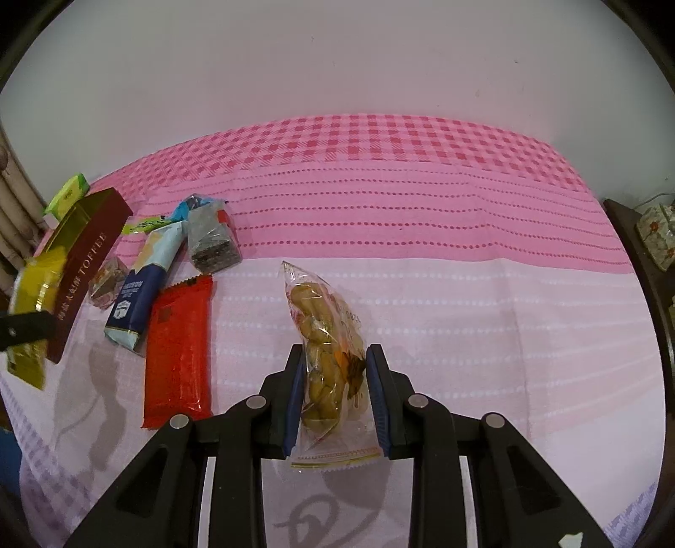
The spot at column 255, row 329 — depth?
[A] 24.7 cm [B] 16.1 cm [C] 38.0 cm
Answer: [B] 16.1 cm
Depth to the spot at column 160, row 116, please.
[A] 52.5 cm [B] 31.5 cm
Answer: [B] 31.5 cm
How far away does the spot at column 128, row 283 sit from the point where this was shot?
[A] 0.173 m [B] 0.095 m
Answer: [A] 0.173 m
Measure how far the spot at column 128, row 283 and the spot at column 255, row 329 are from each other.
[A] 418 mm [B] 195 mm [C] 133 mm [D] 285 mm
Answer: [C] 133 mm
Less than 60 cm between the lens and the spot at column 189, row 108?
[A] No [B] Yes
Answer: [B] Yes
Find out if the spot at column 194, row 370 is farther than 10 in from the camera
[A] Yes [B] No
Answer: [B] No
